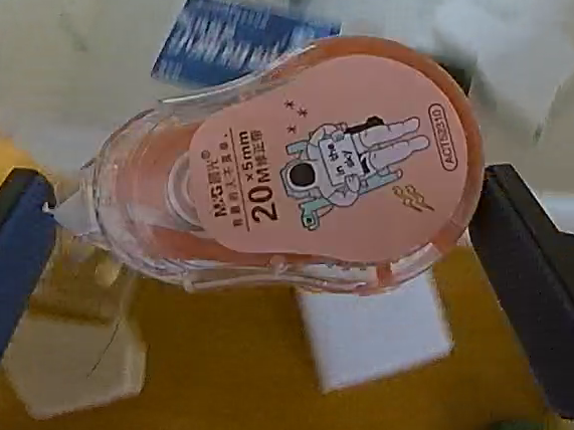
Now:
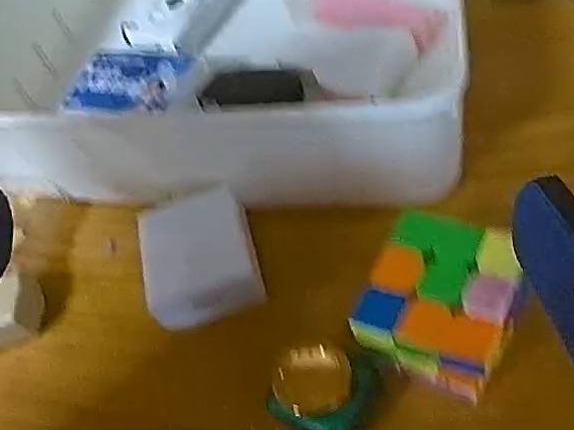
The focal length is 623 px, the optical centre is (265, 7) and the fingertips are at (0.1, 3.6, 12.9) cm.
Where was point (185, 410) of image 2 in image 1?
out of view
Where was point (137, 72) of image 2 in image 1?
[252, 34]
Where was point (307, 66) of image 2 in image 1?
[468, 57]
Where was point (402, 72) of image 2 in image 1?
[570, 89]
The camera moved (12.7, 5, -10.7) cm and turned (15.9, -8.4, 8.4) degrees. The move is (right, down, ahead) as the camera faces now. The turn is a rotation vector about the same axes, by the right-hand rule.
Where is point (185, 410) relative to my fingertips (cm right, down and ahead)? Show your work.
In image 1: out of view, so can't triangulate
Depth by eye ≈ 23.8 cm
Right of the camera ≈ -3.6 cm
Down from the camera ≈ 18.3 cm
From the fingertips = (right, down, depth) - fingertips = (-3.6, 18.3, 23.8) - (0.1, 3.6, 12.9) = (-3.7, 14.7, 10.9) cm
Would closing now pinch that exact spot? no
